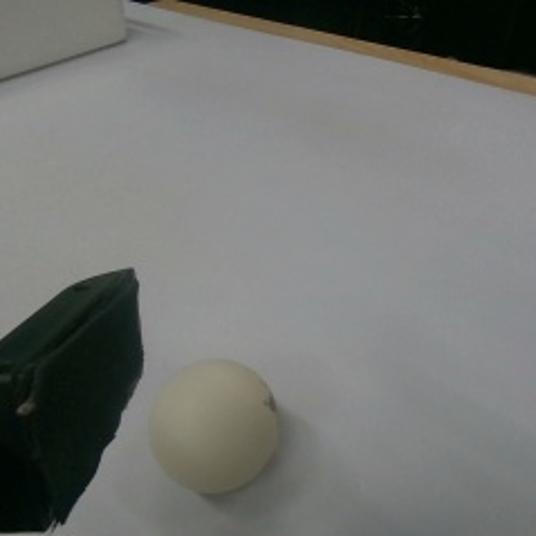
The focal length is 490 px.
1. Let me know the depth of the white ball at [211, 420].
Maybe 14.4 cm.
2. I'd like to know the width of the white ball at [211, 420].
Around 3.9 cm, I'd say.
